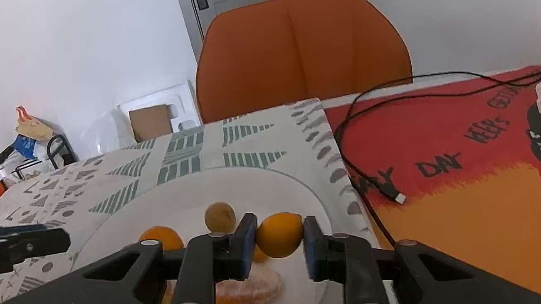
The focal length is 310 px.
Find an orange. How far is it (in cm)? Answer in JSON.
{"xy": [280, 233], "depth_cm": 12.1}
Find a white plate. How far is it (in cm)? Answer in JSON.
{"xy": [178, 203], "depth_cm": 26.7}
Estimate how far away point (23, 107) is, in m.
1.492
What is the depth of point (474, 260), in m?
0.177
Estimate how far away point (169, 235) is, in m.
0.218
